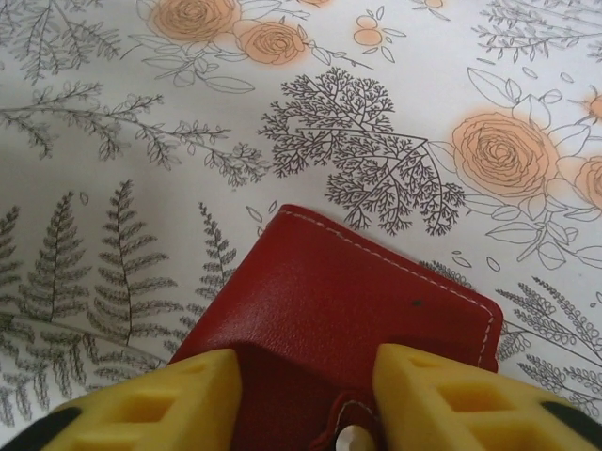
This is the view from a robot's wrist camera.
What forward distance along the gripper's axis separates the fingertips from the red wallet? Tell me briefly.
0.5 inches from the fingertips.
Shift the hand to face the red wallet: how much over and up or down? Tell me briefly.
I'd say 0.0 inches to the left and 0.3 inches up.
